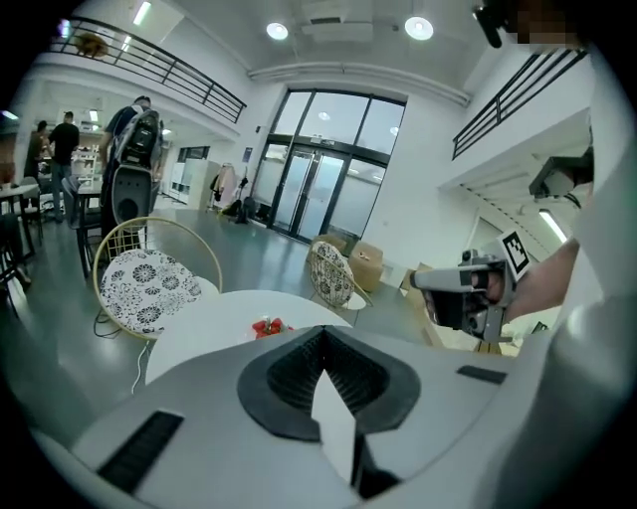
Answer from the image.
<question>Which one's further back, the strawberries @ (268, 327) or the point at (314, 121)?</question>
<answer>the point at (314, 121)</answer>
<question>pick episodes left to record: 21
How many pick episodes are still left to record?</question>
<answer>There are 21 pick episodes left to record.</answer>
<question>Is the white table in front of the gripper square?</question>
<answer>No, its edge is rounded.</answer>
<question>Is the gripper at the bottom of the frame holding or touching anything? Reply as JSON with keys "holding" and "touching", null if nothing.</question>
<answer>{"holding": null, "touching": null}</answer>
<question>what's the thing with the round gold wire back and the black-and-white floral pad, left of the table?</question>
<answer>a chair with a floral cushion</answer>
